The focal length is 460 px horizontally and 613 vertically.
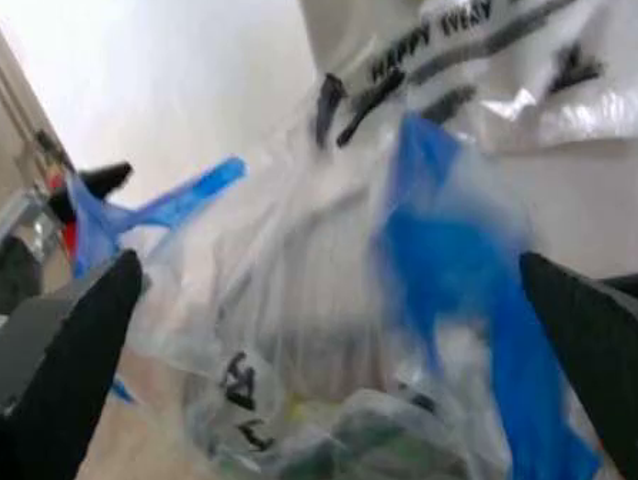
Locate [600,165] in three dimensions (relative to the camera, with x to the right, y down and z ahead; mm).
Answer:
(279, -56, 489)

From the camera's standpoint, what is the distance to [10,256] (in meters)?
0.304

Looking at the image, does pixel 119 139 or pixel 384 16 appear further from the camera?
pixel 119 139

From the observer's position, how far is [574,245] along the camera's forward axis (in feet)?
1.748

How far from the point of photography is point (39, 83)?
865 millimetres

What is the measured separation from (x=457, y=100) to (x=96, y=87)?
2.014 ft

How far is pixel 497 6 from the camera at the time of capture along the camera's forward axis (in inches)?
17.31

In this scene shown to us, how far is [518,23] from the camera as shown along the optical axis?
43.7 centimetres

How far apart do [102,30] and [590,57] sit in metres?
0.676

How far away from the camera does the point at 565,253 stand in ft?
1.774

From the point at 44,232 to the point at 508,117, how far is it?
0.428 meters

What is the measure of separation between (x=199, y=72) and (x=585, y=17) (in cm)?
48.4

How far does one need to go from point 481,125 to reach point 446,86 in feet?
0.161

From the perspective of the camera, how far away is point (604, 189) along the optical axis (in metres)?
0.497

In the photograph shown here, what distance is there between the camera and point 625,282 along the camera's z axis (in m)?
0.524

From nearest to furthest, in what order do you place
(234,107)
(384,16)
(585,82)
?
(585,82) → (384,16) → (234,107)

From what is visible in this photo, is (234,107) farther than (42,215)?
Yes

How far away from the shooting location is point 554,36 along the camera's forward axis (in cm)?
42.2

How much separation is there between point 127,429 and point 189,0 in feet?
2.321

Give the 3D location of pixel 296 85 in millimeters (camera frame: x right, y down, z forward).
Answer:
(-31, -151, 613)

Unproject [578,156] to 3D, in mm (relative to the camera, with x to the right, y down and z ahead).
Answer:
(260, -63, 493)

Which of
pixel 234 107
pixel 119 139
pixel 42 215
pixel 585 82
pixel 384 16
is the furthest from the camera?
pixel 119 139

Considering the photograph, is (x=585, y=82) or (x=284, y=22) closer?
(x=585, y=82)
